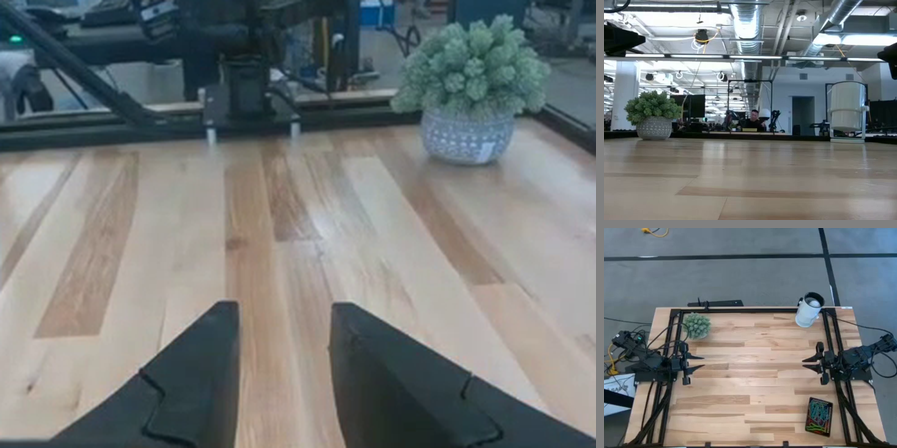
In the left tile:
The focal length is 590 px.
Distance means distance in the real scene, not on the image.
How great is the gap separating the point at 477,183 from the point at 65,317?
1.369 feet

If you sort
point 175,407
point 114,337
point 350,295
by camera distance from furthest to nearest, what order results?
point 350,295, point 114,337, point 175,407

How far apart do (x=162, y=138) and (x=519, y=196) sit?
426 millimetres

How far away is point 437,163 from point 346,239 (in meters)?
0.20

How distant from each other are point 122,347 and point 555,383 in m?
0.26

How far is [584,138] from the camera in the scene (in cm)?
69.4

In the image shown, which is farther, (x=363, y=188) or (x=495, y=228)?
(x=363, y=188)

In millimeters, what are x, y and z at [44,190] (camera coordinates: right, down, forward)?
(-277, -36, 610)

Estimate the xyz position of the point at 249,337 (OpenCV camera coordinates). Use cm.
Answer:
(-3.3, 7.5, 38.9)

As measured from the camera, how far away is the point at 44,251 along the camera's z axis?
492 mm

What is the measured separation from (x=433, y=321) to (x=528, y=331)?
5.9 cm

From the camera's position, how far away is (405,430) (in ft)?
0.24

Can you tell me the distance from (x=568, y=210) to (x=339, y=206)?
203 millimetres

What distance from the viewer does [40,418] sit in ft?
1.05

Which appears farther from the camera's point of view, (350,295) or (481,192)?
(481,192)

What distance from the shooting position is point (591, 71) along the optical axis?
406.2cm

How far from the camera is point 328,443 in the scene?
1.021 feet

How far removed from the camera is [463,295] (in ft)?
1.42

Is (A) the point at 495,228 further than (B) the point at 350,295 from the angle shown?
Yes

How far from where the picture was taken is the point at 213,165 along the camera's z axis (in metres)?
0.67

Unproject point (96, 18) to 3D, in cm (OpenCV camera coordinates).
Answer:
(-42.6, -43.2, 119.1)

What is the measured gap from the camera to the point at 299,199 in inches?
22.93

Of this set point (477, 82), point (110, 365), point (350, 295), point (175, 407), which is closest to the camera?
point (175, 407)
